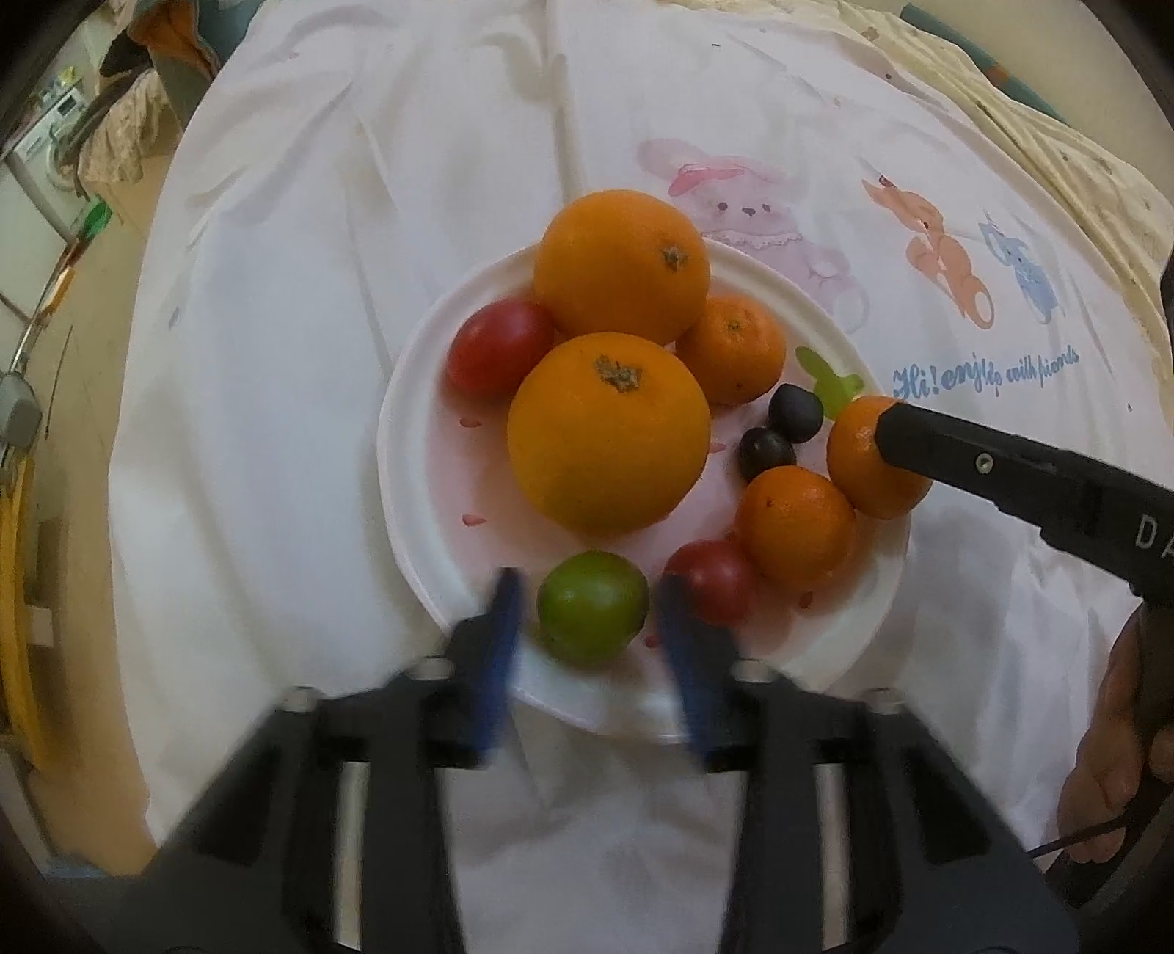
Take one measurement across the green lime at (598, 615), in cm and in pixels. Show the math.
True size ~ 2.8 cm
Endpoints: (547, 575), (631, 641)
Apparent size = sqrt((631 - 547)**2 + (641 - 575)**2) = 107 px
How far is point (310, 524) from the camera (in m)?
0.124
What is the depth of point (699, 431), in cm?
12.7
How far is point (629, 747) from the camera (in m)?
0.124
